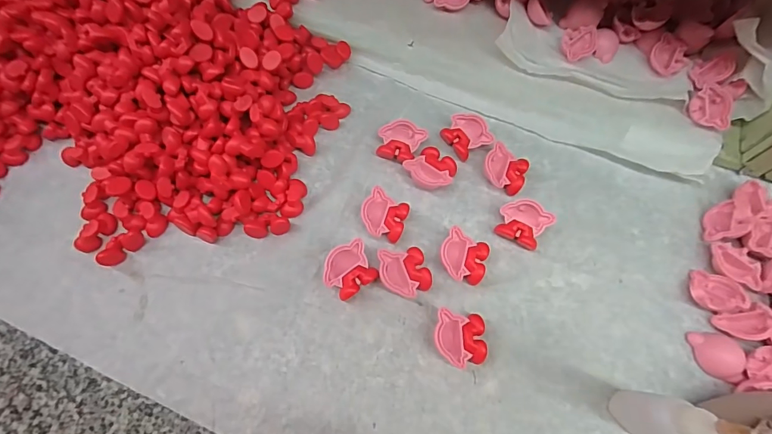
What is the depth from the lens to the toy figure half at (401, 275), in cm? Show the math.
Edges: (378, 273), (431, 273)
Actual size across the view ≈ 3.7 cm
Apparent size = 431 - 378 = 53 px
Focal length ≈ 400 px
Depth = focal length * actual size / apparent size = 400 * 3.7 / 53 = 27.9 cm
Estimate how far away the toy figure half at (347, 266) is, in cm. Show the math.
Edges: (325, 284), (366, 255)
Actual size across the view ≈ 3.5 cm
Apparent size = sqrt((366 - 325)^2 + (284 - 255)^2) = 50 px
Depth = focal length * actual size / apparent size = 400 * 3.5 / 50 = 28.0 cm
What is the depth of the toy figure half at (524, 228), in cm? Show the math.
Edges: (500, 208), (544, 230)
Actual size across the view ≈ 3.7 cm
Apparent size = sqrt((544 - 500)^2 + (230 - 208)^2) = 49 px
Depth = focal length * actual size / apparent size = 400 * 3.7 / 49 = 30.2 cm
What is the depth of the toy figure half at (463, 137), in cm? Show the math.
Edges: (447, 144), (484, 119)
Actual size across the view ≈ 3.7 cm
Apparent size = sqrt((484 - 447)^2 + (144 - 119)^2) = 45 px
Depth = focal length * actual size / apparent size = 400 * 3.7 / 45 = 32.9 cm
